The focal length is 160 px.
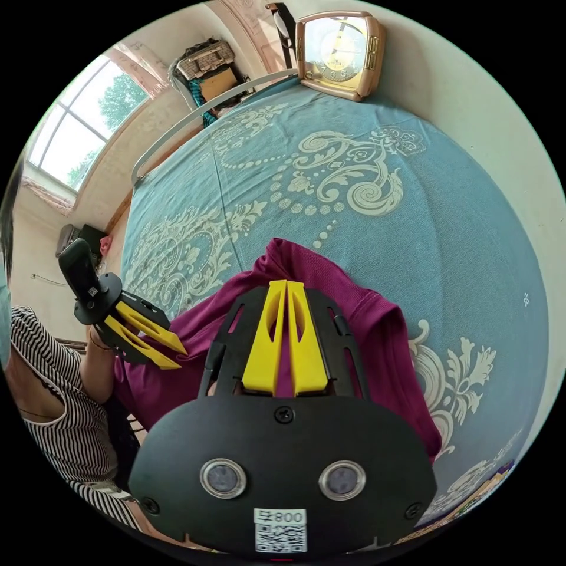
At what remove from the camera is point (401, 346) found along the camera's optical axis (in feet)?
0.553

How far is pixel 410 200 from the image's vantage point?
0.204 metres

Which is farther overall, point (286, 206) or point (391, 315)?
point (286, 206)

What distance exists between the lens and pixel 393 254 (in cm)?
20.4

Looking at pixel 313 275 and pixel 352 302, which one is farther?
pixel 313 275

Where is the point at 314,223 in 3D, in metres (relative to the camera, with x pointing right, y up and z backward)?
(0.048, 0.103, -0.253)

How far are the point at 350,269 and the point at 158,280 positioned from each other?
0.421 m

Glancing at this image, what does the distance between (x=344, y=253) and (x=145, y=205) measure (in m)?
0.745

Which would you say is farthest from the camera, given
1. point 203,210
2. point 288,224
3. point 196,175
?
point 196,175

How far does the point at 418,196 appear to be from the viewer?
0.197m

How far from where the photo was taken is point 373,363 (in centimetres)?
17.9

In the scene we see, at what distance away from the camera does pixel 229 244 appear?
0.963 feet

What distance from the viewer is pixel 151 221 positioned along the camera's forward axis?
0.417 m

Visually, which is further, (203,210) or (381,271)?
(203,210)

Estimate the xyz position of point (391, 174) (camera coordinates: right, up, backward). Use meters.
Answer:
(0.196, 0.206, -0.222)

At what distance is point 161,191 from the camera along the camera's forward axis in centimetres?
44.8

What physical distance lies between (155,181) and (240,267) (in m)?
0.686

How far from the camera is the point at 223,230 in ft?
1.006

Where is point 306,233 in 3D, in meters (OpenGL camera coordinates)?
(0.035, 0.086, -0.253)

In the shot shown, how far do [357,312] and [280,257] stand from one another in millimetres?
125

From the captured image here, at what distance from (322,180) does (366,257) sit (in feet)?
0.558

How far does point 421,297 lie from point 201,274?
372 millimetres

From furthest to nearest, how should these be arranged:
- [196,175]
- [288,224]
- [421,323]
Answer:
[196,175] → [288,224] → [421,323]
